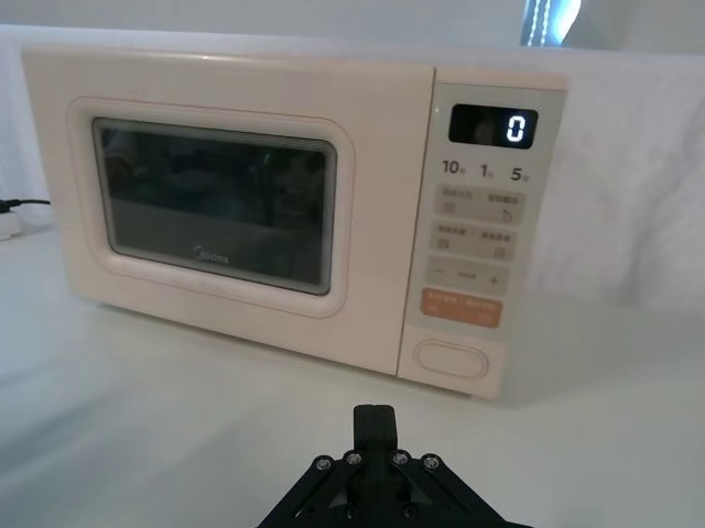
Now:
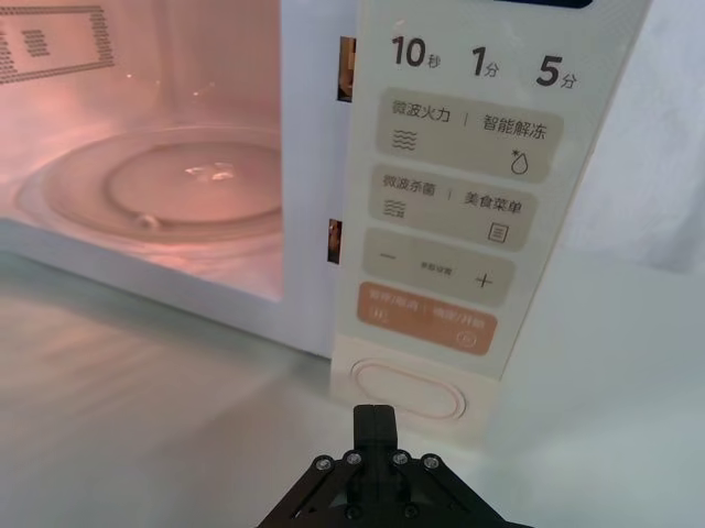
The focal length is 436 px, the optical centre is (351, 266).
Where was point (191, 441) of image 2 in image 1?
[311, 403]
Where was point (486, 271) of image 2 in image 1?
[494, 274]
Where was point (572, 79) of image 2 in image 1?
[527, 178]
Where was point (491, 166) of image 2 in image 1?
[493, 218]
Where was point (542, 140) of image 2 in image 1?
[516, 204]
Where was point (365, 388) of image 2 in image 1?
[422, 362]
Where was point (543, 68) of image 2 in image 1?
[513, 173]
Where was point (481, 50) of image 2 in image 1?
[485, 166]
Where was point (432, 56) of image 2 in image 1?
[462, 169]
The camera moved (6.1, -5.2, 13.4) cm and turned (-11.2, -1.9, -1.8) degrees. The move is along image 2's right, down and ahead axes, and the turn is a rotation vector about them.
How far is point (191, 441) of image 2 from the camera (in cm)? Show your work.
Match in image 1: (311, 403)
Lens distortion: small
Without the rotation = (311, 403) rotated by (11.2, 1.9, 1.8) degrees = (324, 312)
Disparity in x = 324 - 191 = 133 px
Pixels from centre = 324 - 351 = -27 px
Depth = (focal length · move right - pixels from centre · move ahead) / disparity = (436 · 6.1 - (-27) · 13.4) / 133 = (2659.6 - (-361.8)) / 133 = 3021.4 / 133 = 22.7 cm
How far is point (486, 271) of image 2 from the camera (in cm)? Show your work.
Match in image 1: (494, 274)
Lens distortion: small
Without the rotation = (494, 274) rotated by (11.2, 1.9, 1.8) degrees = (514, 192)
Disparity in y = 192 - 271 = -79 px
Pixels from centre = 192 - 266 = -74 px
Depth = (focal length · move down - pixels from centre · move ahead) / disparity = (436 · (-5.2) - (-74) · 13.4) / (-79) = (-2267.2 - (-991.6)) / (-79) = -1275.6 / (-79) = 16.1 cm
